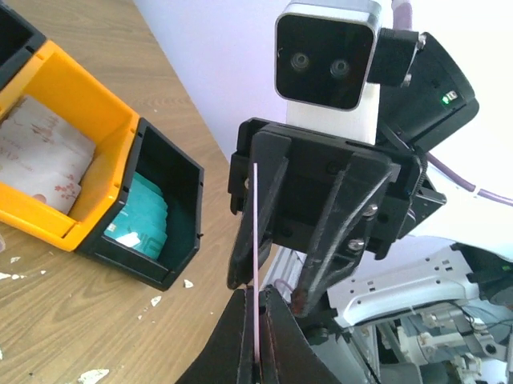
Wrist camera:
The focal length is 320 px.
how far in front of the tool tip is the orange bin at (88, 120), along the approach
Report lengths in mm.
310 mm
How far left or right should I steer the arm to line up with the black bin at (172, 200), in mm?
left by 121 mm
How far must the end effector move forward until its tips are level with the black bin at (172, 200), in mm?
338 mm
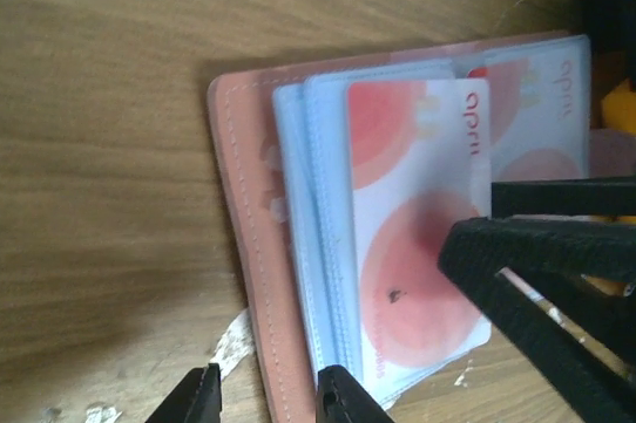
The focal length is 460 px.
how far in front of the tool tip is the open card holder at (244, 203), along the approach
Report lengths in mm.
36 mm
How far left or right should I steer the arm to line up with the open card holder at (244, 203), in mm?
left by 6 mm
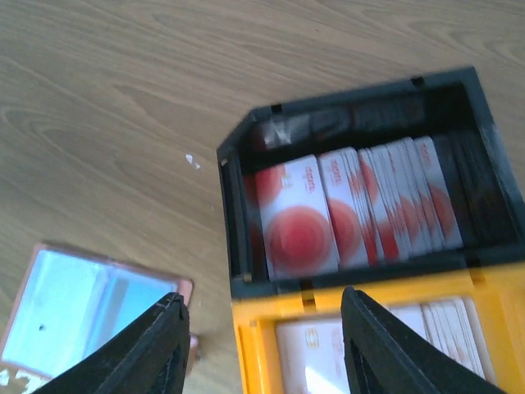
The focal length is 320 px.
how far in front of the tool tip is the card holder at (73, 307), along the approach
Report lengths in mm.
130 mm
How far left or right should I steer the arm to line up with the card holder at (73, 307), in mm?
left by 163 mm
